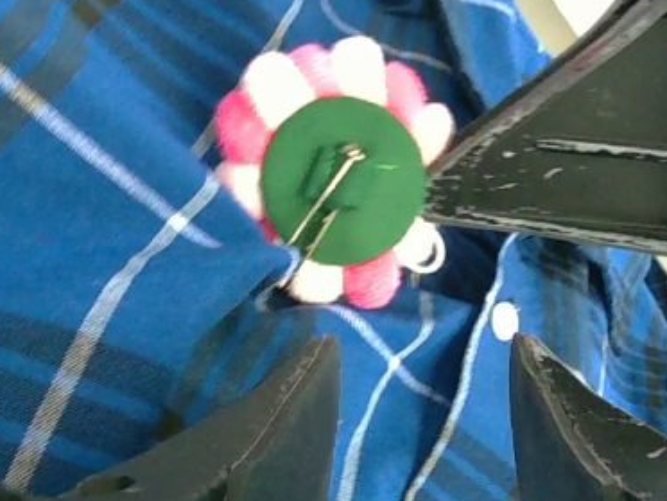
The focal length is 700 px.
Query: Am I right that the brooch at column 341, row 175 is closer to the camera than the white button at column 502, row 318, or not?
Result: Yep.
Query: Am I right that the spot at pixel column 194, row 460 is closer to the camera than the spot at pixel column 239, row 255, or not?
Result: Yep.
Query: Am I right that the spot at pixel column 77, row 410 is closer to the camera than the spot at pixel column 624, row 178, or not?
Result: Yep.
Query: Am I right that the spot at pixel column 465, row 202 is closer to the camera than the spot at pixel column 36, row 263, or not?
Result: Nope.
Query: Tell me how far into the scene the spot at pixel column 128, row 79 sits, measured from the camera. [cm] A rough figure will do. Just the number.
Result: 17
